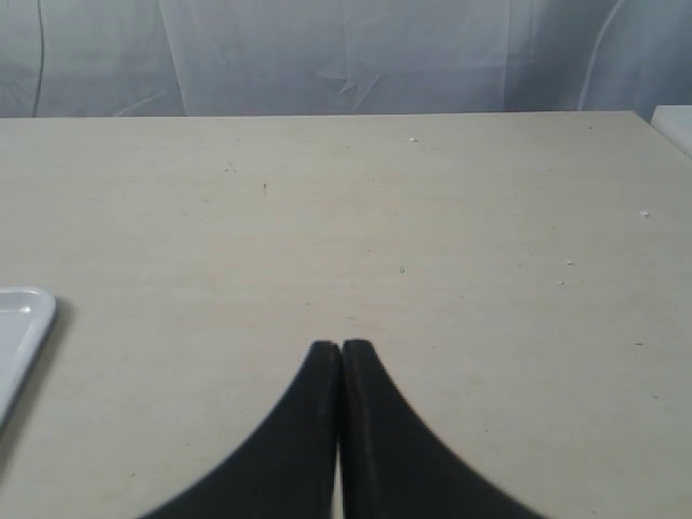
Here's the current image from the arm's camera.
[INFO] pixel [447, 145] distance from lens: 602 millimeters
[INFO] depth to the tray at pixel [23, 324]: 370 millimeters
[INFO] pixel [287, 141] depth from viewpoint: 617 millimeters
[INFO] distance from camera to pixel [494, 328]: 367 millimeters
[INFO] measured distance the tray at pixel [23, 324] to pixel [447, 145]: 440 millimeters
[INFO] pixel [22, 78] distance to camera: 783 millimeters
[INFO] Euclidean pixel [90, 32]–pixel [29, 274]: 455 millimeters
